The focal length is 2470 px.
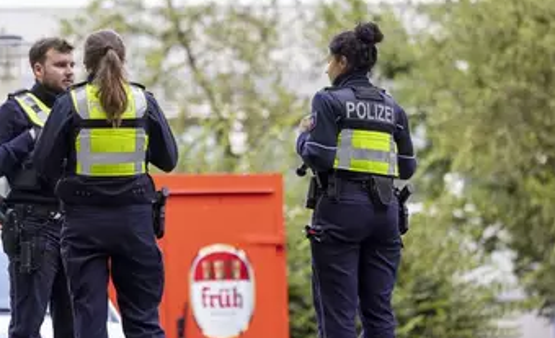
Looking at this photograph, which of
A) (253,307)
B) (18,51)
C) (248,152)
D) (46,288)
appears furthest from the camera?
(248,152)

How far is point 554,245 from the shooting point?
27404mm

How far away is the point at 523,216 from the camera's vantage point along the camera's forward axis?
2695 centimetres

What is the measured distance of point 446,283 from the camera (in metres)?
24.0

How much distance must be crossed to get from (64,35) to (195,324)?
13560mm

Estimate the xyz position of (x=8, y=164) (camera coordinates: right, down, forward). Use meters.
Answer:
(-1.31, -0.02, 12.04)

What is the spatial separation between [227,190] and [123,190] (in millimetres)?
8067

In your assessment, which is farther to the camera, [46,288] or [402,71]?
[402,71]

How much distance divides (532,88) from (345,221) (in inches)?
491

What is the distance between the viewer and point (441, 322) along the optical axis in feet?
77.8

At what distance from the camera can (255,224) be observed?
1957cm

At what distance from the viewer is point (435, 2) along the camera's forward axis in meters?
27.3

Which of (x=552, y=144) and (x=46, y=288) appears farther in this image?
(x=552, y=144)

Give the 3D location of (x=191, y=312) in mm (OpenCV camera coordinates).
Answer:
(-675, 1132, 19487)

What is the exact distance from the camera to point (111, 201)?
11.5 m

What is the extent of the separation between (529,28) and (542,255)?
5.47 m

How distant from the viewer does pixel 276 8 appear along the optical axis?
3342 cm

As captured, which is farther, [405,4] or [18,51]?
[405,4]

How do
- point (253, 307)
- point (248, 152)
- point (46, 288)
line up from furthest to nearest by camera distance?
1. point (248, 152)
2. point (253, 307)
3. point (46, 288)

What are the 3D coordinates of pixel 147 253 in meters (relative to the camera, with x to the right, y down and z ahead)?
(-0.61, 0.40, 11.54)

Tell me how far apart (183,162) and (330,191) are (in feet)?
50.5

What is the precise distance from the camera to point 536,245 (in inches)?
1101

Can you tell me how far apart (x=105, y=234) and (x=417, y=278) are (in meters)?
12.6
